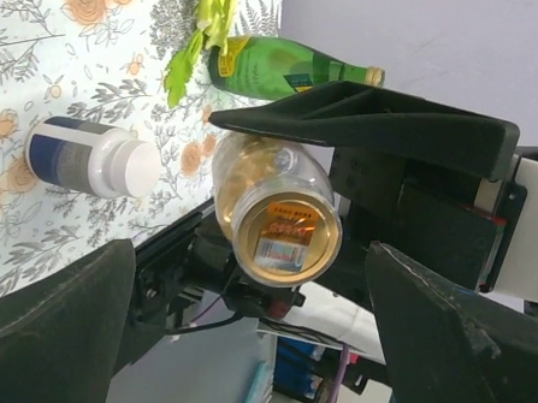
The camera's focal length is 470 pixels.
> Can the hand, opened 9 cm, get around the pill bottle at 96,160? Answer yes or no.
yes
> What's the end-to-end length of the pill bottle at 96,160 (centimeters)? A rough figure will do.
10 cm
